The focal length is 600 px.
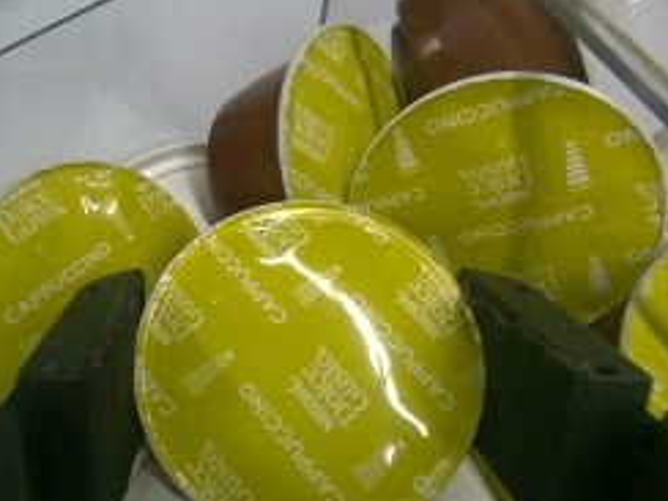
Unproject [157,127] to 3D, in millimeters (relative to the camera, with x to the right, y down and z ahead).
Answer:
(-62, -43, 203)

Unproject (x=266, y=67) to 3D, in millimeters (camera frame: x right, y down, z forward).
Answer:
(-25, -67, 219)

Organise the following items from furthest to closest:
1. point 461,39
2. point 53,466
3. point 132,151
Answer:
point 132,151, point 461,39, point 53,466

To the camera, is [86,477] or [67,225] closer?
[86,477]

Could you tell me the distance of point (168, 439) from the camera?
0.262 ft

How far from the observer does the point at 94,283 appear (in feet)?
0.268

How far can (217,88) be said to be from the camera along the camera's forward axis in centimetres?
21.3

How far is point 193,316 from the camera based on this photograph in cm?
8.3

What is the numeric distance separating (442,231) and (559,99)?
2.8 centimetres

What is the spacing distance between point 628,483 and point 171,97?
182 mm

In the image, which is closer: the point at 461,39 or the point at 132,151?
the point at 461,39

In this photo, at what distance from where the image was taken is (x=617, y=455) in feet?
0.246

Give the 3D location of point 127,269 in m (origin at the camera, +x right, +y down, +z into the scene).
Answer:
(-0.030, 0.003, 0.082)

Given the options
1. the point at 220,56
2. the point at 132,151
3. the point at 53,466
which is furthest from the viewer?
the point at 220,56

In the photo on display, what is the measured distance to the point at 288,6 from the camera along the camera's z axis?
0.232 metres

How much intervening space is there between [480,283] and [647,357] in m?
0.028

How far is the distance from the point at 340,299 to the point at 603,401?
33 millimetres

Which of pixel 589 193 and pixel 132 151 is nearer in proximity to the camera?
pixel 589 193

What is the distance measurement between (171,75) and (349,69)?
0.114 m

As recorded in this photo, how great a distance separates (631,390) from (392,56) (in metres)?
0.092

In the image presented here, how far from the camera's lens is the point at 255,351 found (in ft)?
0.266

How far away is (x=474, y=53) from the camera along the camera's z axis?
0.412 feet

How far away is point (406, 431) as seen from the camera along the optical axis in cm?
8.3
